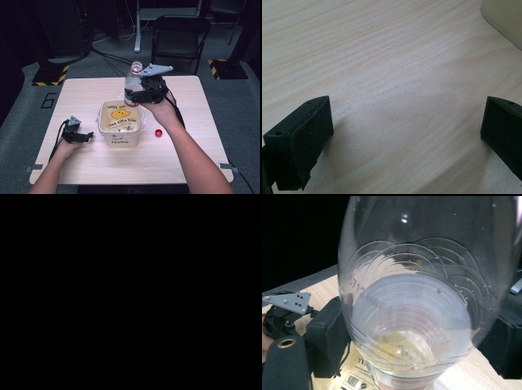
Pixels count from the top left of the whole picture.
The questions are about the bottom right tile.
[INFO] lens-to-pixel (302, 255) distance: 1.040 metres.
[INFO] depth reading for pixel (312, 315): 0.430 metres.
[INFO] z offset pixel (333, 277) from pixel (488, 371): 0.201 metres.
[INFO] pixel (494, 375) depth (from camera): 0.379 metres.
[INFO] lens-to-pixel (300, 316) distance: 0.354 metres.
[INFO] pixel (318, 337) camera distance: 0.067 metres.
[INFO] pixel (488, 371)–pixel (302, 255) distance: 1.062 metres.
